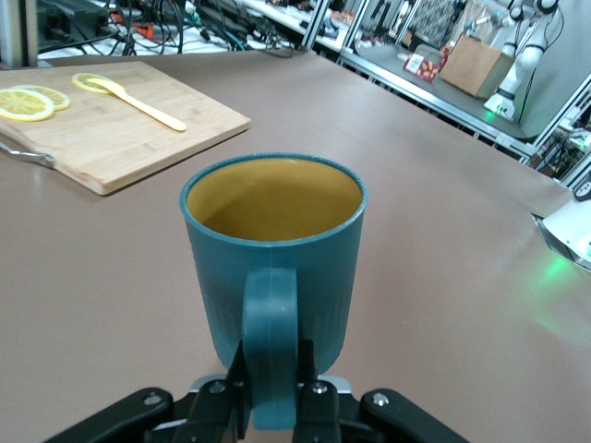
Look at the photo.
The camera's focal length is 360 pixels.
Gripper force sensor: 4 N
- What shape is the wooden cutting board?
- The cutting board is rectangular.
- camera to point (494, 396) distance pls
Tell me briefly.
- Roughly 35.4cm from the viewpoint.
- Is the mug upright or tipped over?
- Upright.
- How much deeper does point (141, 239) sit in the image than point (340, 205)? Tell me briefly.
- by 16.3cm
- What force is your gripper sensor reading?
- The gripper force sensor reads 4 N.
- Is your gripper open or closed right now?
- Your gripper is closed around the mug's handle.
